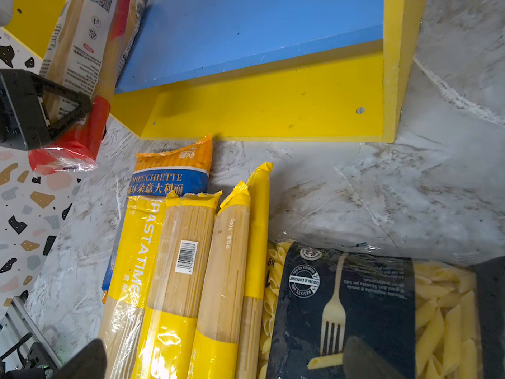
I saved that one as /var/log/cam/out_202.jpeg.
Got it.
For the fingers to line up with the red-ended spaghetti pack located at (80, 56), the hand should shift 17.2 centimetres left.
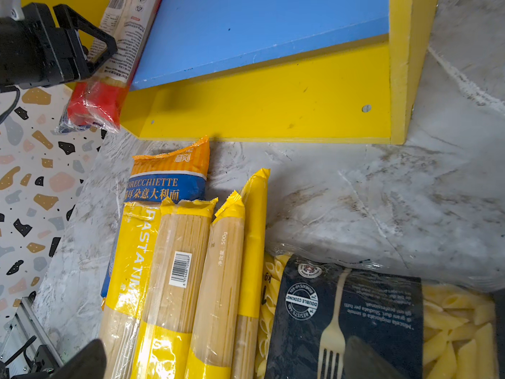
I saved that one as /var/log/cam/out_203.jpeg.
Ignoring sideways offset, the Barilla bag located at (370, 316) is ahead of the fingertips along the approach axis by 6.7 centimetres.
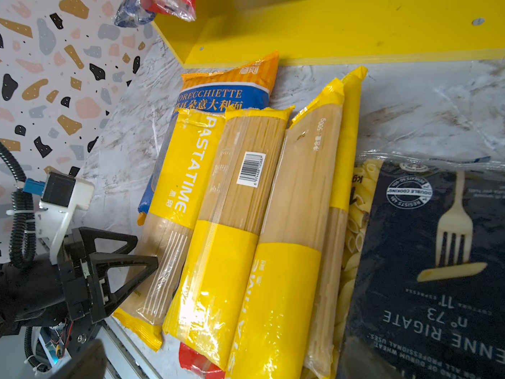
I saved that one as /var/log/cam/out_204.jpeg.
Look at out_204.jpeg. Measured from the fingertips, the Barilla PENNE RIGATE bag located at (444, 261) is 17.1 centimetres away.
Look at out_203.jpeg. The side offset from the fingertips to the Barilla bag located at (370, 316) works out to 11.2 centimetres right.
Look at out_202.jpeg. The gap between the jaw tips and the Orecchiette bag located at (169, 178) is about 32.7 centimetres.
